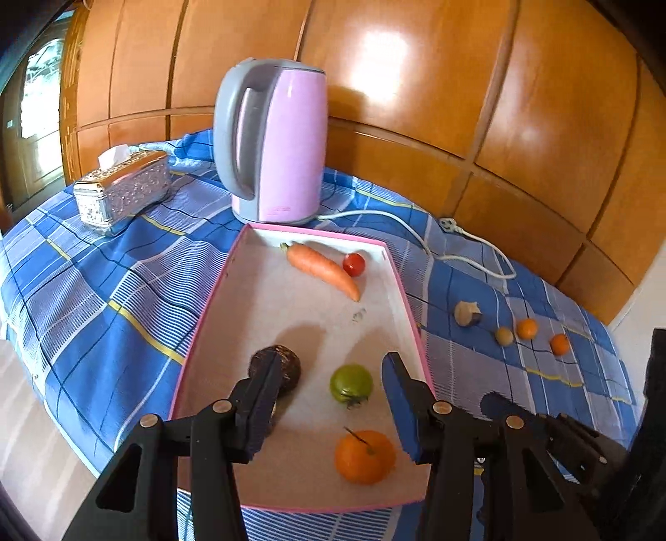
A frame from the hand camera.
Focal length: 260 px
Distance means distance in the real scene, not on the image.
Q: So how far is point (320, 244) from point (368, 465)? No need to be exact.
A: 262 mm.
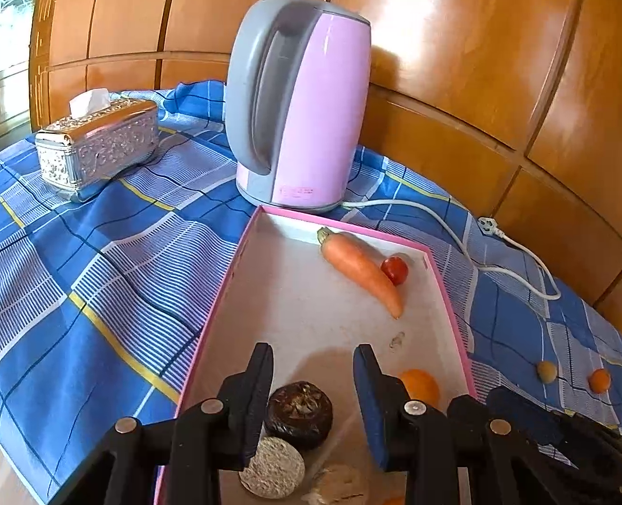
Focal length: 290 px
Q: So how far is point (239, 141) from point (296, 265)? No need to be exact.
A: 125 mm.
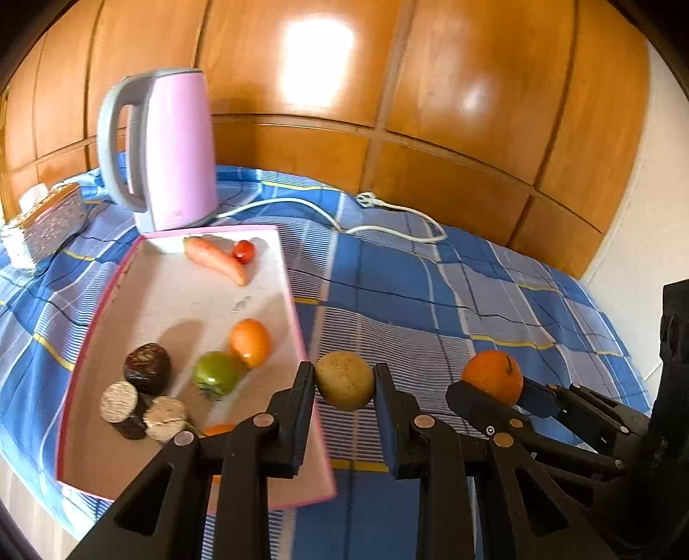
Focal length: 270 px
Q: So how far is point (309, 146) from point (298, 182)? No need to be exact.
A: 77 mm.
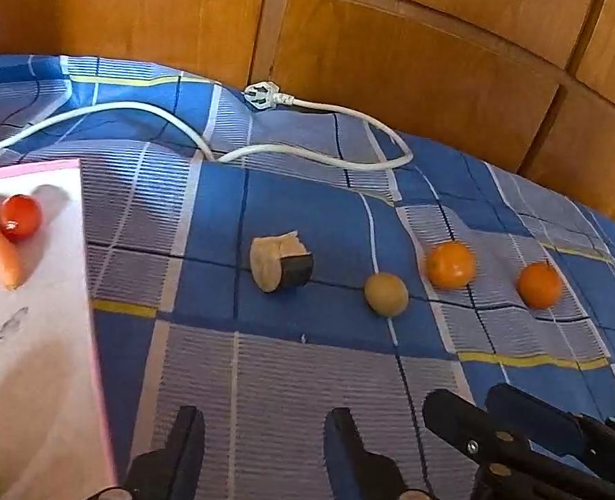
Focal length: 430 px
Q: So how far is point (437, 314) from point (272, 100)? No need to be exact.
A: 293 mm.
